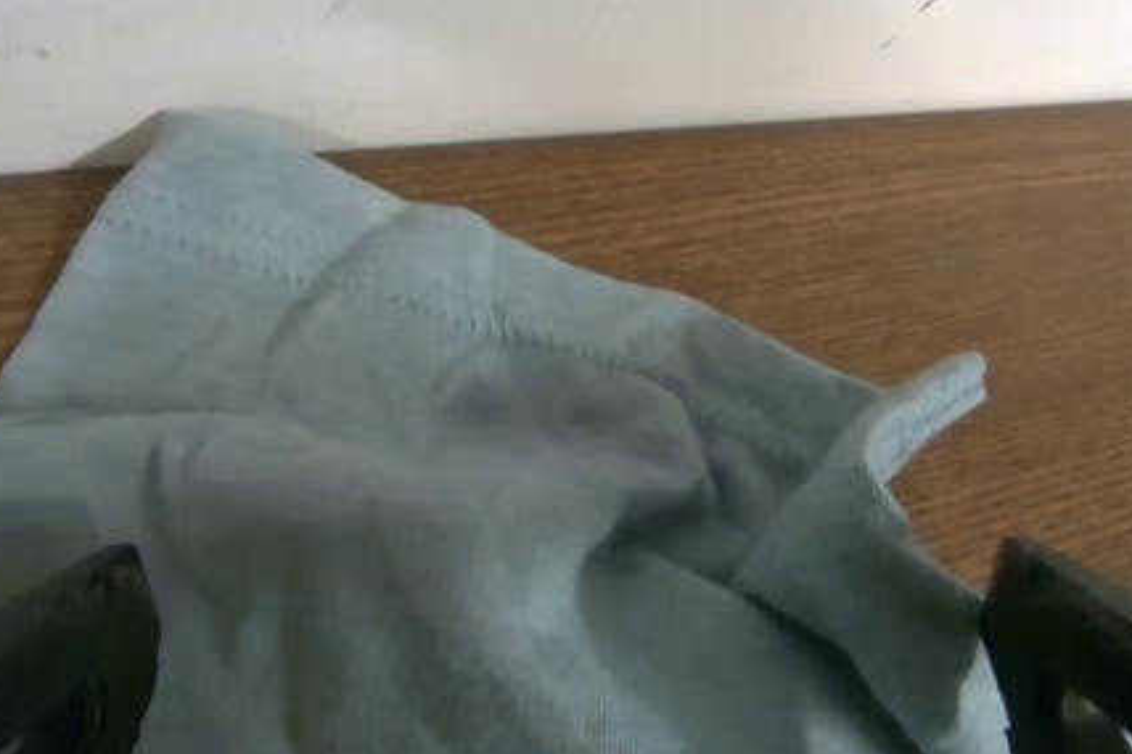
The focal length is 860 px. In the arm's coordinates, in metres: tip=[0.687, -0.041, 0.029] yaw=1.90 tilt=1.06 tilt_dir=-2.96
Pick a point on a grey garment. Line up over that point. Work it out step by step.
Grey garment: pixel (501, 503)
Spot straight below the gripper: (529, 625)
Error right in the image ≈ -0.004 m
Error up in the image ≈ 0.016 m
Image right, in the arm's axes = (cos(yaw), sin(yaw)) = (cos(1.90), sin(1.90)) = (-0.323, 0.946)
Image up, in the arm's axes = (-sin(yaw), cos(yaw)) = (-0.946, -0.323)
Move = error right × image right + error up × image up = -0.004 × (-0.323, 0.946) + 0.016 × (-0.946, -0.323) = (-0.014, -0.009) m
New position = tip + move = (0.687, -0.041) + (-0.014, -0.009) = (0.673, -0.050) m
Length of the move = √((-0.014)² + (-0.009)²) = 0.017 m
Lined up already (within 0.02 m)? 0.017 < 0.02, so yes
